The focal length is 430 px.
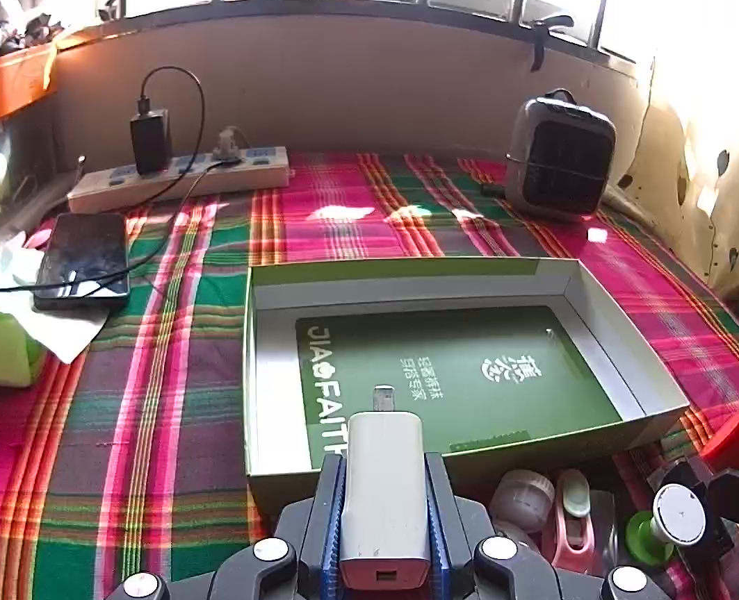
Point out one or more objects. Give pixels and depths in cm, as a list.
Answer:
- small grey heater (559, 159): 41.1 cm
- white power strip (221, 179): 43.1 cm
- plaid-covered tabletop (31, 460): 17.1 cm
- black charger (149, 137): 40.1 cm
- dark phone (83, 262): 28.6 cm

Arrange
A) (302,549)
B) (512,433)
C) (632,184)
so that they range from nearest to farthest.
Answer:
(302,549) < (512,433) < (632,184)

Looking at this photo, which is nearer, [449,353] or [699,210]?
[449,353]

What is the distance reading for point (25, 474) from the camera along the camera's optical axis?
0.163 meters

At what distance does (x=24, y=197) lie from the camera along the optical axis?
0.436 metres

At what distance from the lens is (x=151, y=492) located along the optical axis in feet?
0.562

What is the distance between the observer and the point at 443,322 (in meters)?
0.283

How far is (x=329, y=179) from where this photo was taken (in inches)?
18.98

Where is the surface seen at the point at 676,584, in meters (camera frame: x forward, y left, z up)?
(0.139, -0.158, -0.138)

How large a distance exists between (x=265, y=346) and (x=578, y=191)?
1.222 feet

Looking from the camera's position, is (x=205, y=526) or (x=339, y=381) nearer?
(x=205, y=526)

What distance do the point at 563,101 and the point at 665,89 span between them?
314mm

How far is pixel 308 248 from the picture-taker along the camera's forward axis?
34.8 cm

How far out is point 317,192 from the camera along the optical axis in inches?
17.62

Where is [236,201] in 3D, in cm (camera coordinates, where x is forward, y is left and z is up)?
(42.3, 13.7, 10.5)

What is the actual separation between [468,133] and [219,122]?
0.359 metres

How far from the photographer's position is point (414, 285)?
292 millimetres

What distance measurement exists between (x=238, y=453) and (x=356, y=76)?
517 mm
